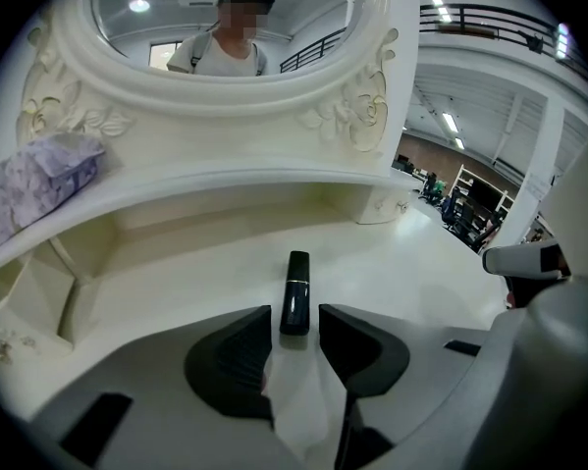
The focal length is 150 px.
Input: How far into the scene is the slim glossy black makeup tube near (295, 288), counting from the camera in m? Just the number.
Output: 0.122
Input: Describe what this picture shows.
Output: A gripper reaches toward a slim glossy black tube on a white, ornately carved vanity table with a mirror, with a large indoor workspace in the background.
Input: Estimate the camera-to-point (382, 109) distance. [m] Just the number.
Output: 0.226
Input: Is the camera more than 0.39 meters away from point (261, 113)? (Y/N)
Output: N
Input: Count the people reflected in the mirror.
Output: One person.
